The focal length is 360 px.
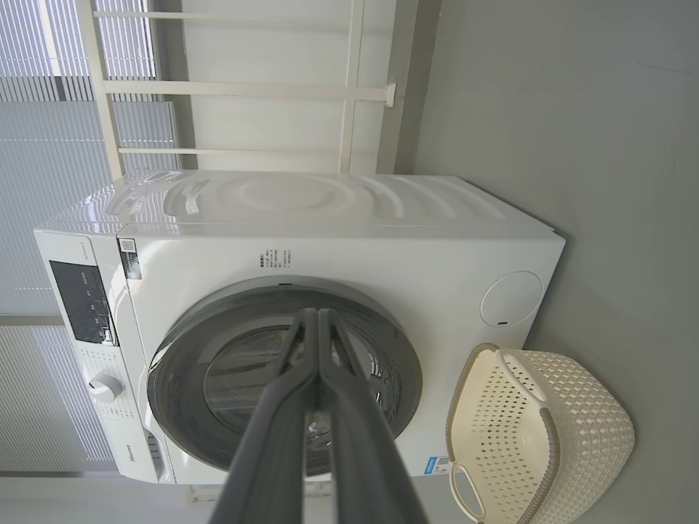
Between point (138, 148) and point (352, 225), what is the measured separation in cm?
94.0

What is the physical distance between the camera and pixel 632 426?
17.78 inches

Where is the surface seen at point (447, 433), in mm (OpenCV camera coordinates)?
(175, 311, 672)

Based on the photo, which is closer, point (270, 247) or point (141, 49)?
point (270, 247)

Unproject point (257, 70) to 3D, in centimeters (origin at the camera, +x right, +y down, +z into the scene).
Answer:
(-28.4, -59.3, 107.4)

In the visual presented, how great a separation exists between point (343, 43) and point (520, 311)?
3.071 ft

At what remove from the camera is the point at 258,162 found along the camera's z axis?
1.171 meters

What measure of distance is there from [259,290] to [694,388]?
0.506 meters

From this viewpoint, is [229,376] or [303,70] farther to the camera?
[303,70]

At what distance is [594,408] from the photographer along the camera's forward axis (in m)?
0.459

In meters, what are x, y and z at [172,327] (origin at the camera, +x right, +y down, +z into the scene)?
(-0.260, 0.097, 0.499)

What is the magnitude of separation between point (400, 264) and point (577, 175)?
0.303 metres

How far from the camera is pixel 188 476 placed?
2.236ft

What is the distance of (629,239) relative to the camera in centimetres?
49.1

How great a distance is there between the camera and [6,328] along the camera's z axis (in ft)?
4.384

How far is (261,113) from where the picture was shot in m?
1.112

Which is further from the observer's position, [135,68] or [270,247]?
[135,68]

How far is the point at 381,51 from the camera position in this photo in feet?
3.720

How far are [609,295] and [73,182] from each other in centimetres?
147.8

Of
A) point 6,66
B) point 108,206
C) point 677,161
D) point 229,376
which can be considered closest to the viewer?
point 677,161

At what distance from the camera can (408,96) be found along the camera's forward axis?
1.097 metres

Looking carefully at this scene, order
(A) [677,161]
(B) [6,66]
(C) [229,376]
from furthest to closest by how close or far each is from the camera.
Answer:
1. (B) [6,66]
2. (C) [229,376]
3. (A) [677,161]

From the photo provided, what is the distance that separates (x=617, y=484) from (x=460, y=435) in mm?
233
